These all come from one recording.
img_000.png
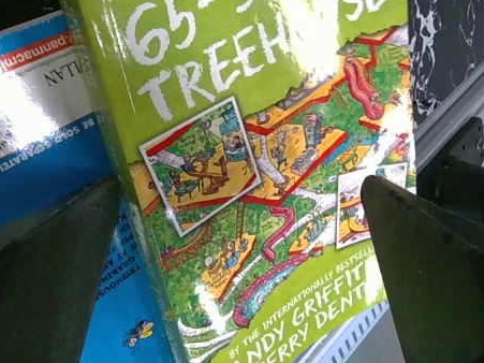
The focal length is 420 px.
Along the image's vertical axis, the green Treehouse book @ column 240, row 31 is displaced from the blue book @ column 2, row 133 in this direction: up.
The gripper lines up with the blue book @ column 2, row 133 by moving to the left.
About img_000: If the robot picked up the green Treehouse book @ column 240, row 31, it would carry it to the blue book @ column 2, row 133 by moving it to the left in the frame.
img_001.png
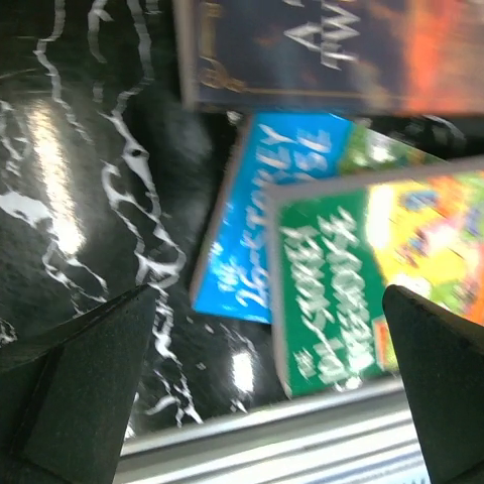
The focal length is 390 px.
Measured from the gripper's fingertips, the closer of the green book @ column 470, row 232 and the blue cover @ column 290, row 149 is the blue cover.
